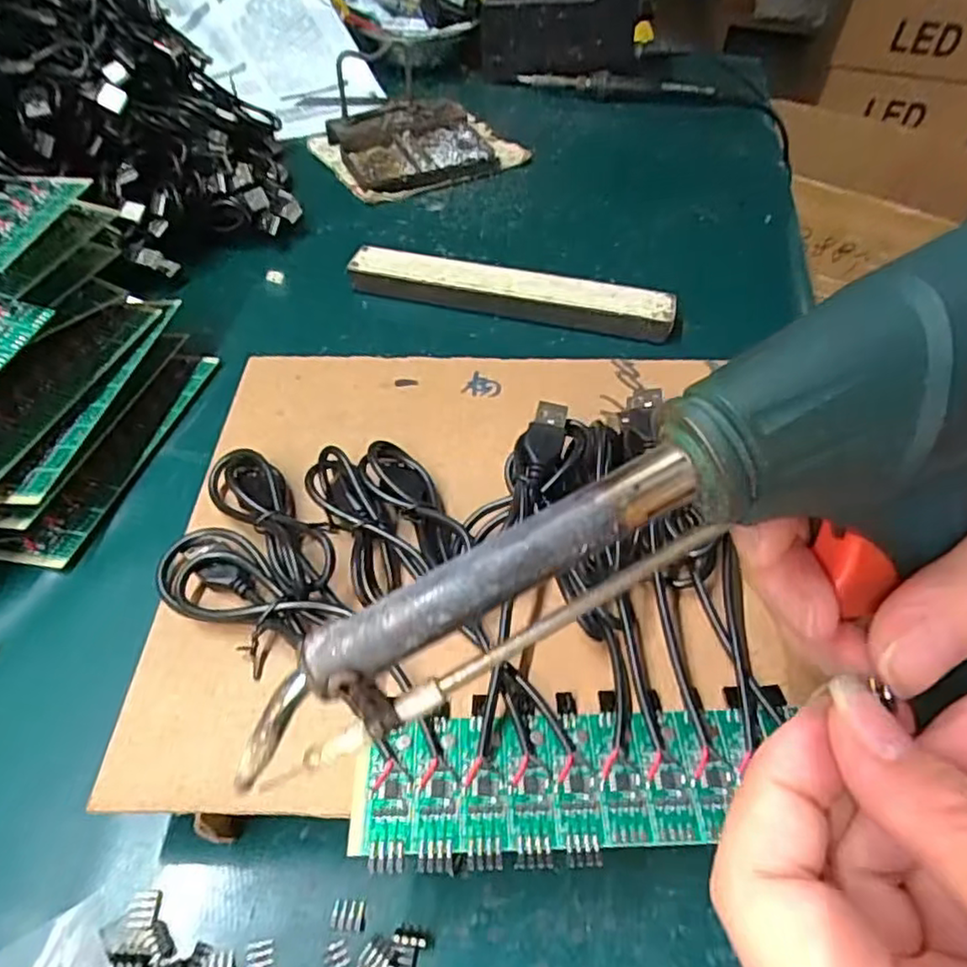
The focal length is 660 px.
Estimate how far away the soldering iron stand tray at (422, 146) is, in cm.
52.6
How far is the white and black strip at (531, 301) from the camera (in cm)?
40.4
